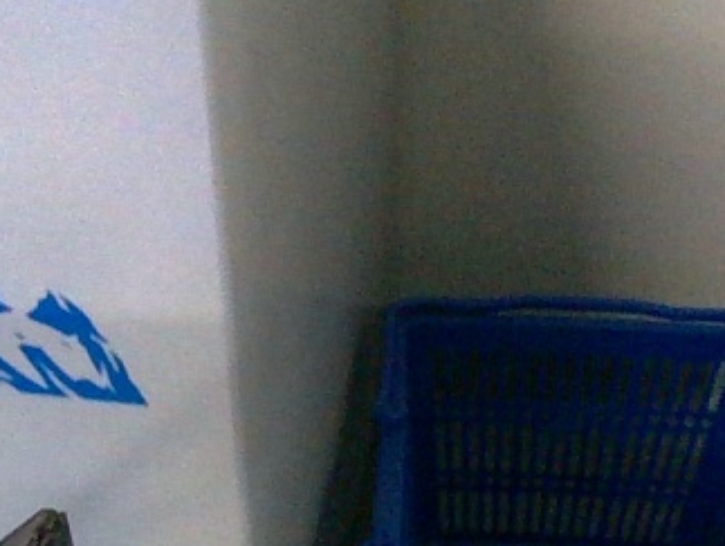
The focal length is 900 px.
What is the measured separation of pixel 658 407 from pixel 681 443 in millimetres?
44

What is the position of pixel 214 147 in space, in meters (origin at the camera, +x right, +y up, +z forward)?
(-0.048, 0.041, 0.296)

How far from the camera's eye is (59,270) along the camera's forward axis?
32.1 centimetres

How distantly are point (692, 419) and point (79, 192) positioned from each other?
61.0cm

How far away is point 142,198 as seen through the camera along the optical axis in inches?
12.04

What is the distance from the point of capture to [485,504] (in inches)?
32.08

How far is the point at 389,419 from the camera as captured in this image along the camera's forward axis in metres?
0.620

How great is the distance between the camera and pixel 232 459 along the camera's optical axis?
0.358 meters

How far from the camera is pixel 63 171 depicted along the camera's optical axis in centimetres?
30.3

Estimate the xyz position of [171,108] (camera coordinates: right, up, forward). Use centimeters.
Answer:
(-6.1, 5.2, 29.0)

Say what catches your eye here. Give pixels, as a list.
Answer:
- blue basket (600, 378)

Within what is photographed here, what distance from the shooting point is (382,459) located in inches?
23.61

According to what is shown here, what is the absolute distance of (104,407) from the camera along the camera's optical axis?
0.348 metres
